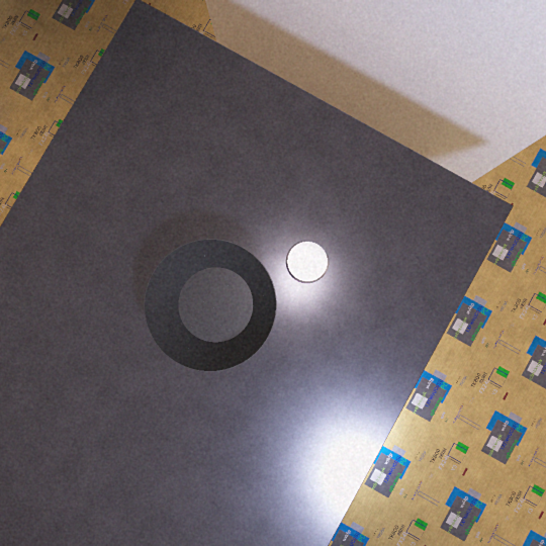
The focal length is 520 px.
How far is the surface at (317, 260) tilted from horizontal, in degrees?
roughly 0°
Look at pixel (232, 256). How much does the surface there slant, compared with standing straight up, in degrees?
roughly 35°
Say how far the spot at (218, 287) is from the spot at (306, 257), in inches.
roughly 7.3 in
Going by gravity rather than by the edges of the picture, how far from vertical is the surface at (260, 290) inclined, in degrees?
roughly 35°
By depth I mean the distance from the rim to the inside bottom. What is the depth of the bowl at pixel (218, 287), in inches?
roughly 2.8 in
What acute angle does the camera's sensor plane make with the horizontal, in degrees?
roughly 3°
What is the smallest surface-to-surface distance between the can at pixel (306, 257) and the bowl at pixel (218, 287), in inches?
roughly 2.1 in
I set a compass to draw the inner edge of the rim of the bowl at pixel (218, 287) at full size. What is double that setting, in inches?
roughly 9.6 in
